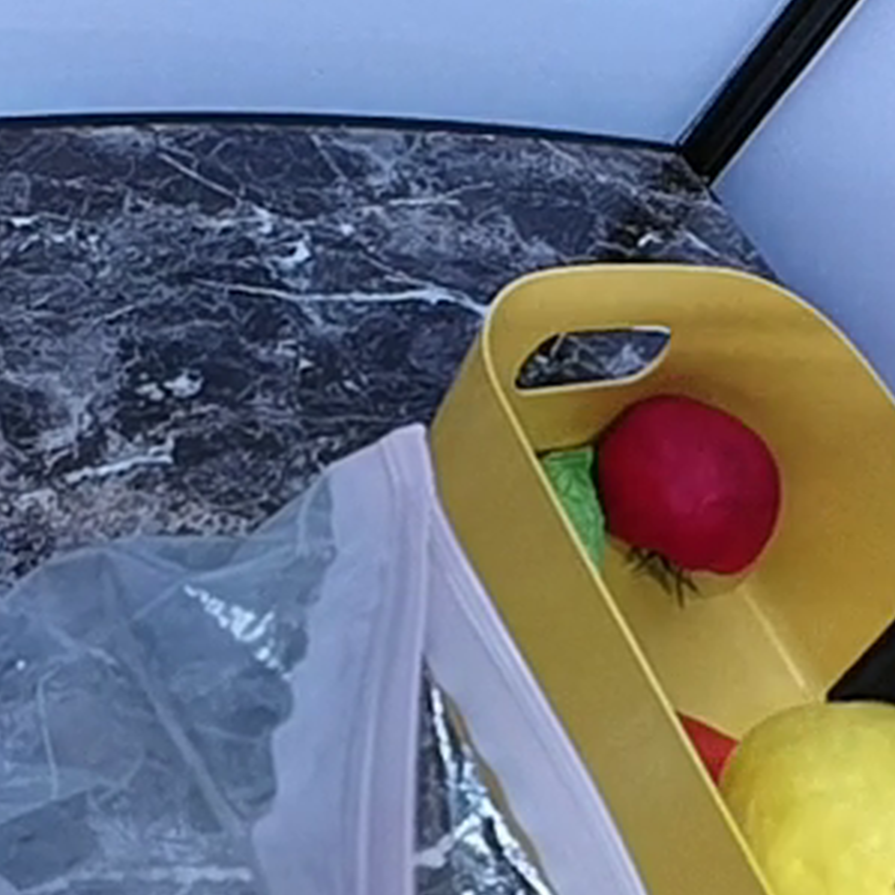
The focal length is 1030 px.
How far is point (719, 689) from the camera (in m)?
0.426
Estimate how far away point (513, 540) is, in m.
0.299
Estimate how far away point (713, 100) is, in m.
0.707
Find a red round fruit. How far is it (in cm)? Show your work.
Pixel: (686, 483)
Edges: (599, 438), (774, 531)
Size in pixels = √((774 − 599)² + (531 − 438)²) = 198 px
Actual size ≈ 8.4 cm
Distance = focal length × actual size / size in pixels = 1030 × 8.4 / 198 = 43.7 cm
